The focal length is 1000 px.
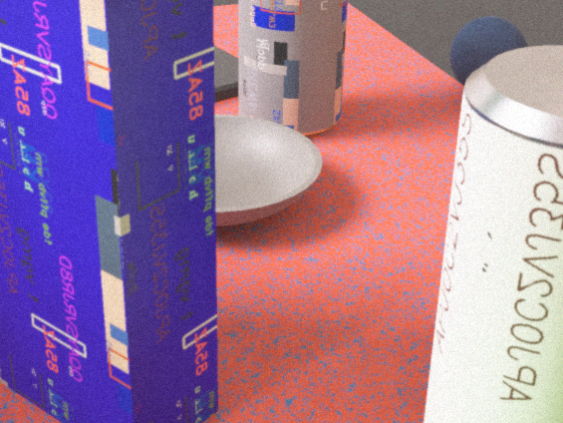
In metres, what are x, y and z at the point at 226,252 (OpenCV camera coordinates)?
(-0.022, 0.017, 0.405)

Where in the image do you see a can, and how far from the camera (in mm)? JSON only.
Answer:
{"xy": [554, 269], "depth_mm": 214}

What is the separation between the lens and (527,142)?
20.4 centimetres

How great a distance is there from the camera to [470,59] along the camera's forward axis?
1.740 ft

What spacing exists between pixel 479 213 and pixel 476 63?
0.324m

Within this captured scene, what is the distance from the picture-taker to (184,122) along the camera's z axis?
0.261m

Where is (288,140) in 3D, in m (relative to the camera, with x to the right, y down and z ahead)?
(0.003, -0.033, 0.460)

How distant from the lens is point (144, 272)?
10.60 inches

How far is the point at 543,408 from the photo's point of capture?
9.13 inches

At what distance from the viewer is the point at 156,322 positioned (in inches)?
11.05

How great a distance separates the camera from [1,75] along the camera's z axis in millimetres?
264

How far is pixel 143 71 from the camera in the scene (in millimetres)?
243

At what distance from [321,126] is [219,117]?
2.14 inches
